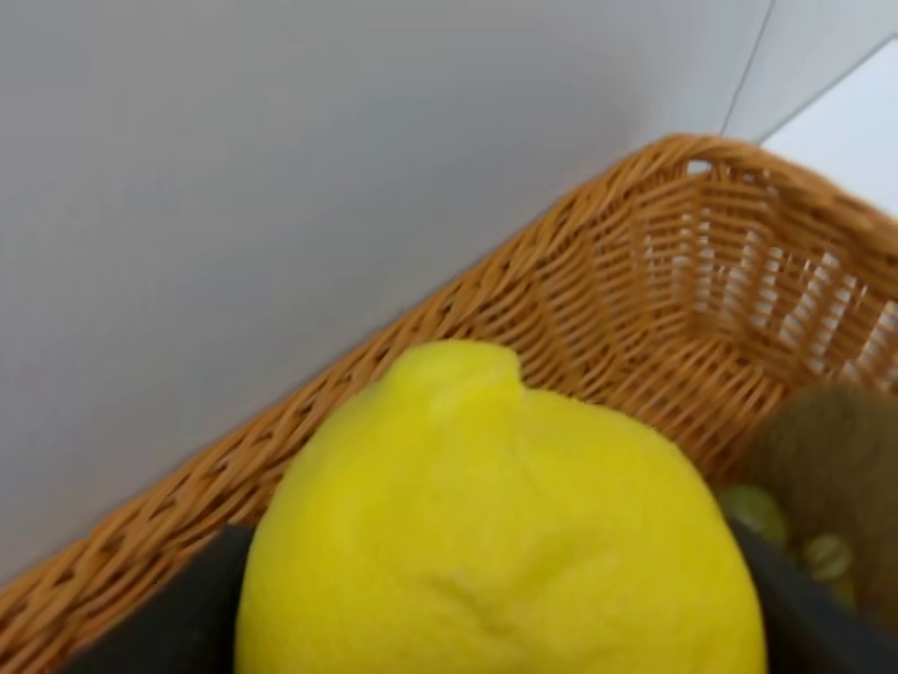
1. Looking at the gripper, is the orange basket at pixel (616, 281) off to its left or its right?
Right.
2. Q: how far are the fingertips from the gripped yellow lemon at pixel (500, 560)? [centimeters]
Around 5 cm to the gripped yellow lemon at pixel (500, 560).
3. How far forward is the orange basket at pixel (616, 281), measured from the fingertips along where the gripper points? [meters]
Around 0.15 m to go.
